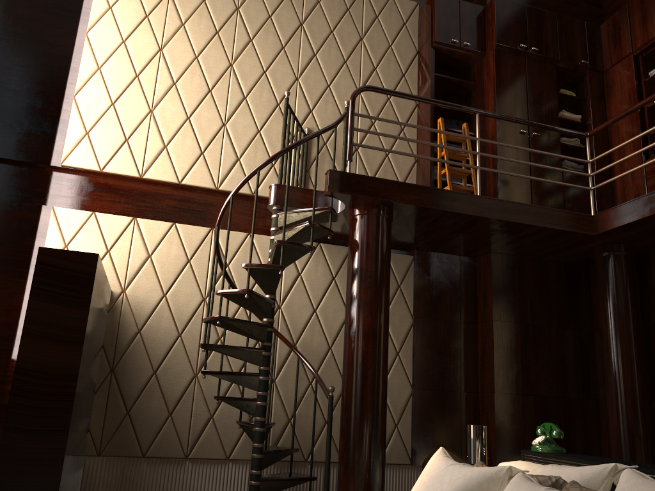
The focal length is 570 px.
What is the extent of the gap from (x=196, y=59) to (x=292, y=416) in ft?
10.2

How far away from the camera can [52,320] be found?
2.99 metres

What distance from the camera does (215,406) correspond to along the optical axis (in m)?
4.28

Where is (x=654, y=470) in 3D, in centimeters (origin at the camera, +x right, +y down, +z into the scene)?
(112, 77, 194)

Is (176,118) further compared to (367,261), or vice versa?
(176,118)

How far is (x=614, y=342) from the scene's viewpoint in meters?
4.47

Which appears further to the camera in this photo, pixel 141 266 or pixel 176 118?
pixel 176 118

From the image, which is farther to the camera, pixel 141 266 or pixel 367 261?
pixel 141 266

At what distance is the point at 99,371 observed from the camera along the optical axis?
4108 mm

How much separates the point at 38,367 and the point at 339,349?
2385 millimetres

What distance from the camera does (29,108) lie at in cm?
444

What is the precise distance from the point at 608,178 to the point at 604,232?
133 cm

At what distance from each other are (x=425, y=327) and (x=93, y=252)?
9.15 ft

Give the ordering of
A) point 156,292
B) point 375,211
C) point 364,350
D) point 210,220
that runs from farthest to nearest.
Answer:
point 210,220, point 156,292, point 375,211, point 364,350

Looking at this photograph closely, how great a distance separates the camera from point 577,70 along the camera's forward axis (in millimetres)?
5661

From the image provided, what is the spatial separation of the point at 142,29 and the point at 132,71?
0.43 metres

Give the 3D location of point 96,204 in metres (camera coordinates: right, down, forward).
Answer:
(-1.83, -0.33, 4.48)

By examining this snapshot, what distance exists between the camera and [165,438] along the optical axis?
413 centimetres

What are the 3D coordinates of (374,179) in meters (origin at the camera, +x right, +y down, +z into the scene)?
(0.33, -0.46, 3.97)

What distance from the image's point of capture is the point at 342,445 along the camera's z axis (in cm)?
367

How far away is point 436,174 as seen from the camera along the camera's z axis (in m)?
5.42

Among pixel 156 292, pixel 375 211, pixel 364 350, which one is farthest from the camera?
pixel 156 292

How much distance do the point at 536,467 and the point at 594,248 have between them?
3.09 m
